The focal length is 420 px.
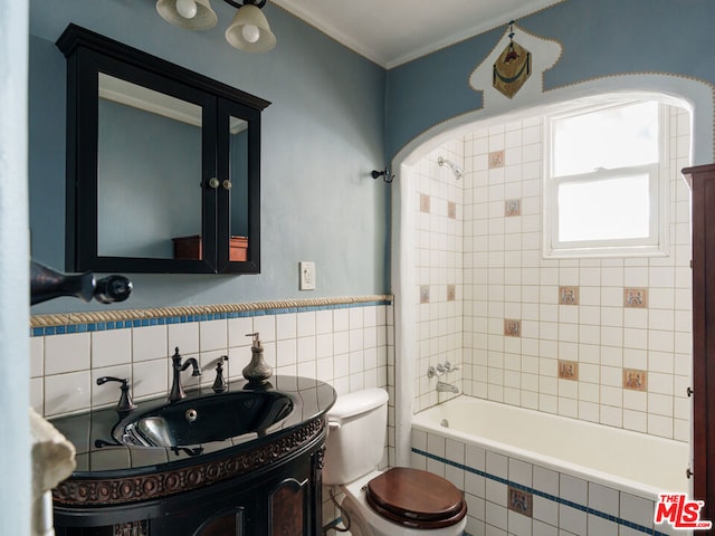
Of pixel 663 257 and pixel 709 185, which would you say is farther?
pixel 663 257

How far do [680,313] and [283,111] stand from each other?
2.42 meters

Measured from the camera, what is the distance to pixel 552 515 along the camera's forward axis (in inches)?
76.9

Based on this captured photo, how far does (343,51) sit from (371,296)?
1.31 m

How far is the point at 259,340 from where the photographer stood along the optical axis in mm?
1720

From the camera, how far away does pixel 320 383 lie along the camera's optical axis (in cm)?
162

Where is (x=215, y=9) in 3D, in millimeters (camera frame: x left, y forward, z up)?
(563, 1671, 1022)

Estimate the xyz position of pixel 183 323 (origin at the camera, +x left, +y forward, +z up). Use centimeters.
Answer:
(63, 153, -20)

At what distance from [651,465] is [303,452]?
225 centimetres

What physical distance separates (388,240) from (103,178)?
4.99ft

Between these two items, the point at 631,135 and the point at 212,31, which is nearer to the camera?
the point at 212,31

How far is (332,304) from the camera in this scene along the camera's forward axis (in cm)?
210

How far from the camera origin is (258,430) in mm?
1151

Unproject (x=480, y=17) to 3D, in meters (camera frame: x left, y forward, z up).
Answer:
(-0.60, 2.04, 1.21)

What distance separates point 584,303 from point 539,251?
442 mm

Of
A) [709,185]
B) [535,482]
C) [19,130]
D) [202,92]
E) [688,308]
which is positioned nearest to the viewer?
[19,130]

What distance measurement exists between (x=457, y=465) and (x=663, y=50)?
2095mm

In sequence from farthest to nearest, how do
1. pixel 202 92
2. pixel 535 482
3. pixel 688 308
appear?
1. pixel 688 308
2. pixel 535 482
3. pixel 202 92

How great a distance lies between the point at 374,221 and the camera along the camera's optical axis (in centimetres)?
240

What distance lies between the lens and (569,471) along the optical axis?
75.0 inches

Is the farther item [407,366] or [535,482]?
[407,366]

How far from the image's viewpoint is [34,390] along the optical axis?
3.93 feet

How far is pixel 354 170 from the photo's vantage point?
228 centimetres
